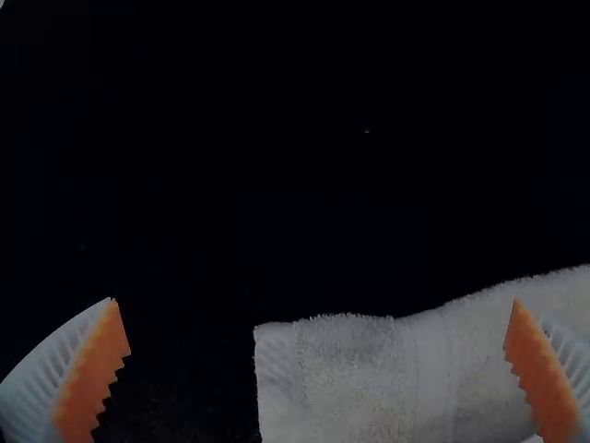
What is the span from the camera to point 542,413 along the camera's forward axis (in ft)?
0.323

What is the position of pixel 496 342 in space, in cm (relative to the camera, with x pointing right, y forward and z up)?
(7.3, 19.8, -4.7)

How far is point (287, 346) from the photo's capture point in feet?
0.664

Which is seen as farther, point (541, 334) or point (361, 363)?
point (361, 363)

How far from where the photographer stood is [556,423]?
3.53 inches

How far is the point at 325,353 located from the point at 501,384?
75 mm

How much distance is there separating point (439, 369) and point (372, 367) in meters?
0.028

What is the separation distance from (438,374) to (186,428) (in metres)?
0.126

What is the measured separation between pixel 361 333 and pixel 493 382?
2.37 inches

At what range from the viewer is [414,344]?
20.2 cm

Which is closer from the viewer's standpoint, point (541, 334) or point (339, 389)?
point (541, 334)

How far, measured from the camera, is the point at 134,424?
0.752 ft

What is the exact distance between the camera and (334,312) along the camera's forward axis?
9.59 inches

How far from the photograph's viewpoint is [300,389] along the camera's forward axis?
19.3 cm

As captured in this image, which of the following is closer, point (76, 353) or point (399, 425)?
point (76, 353)

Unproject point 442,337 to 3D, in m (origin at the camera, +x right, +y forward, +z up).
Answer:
(0.050, 0.202, -0.044)

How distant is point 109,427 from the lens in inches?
9.01
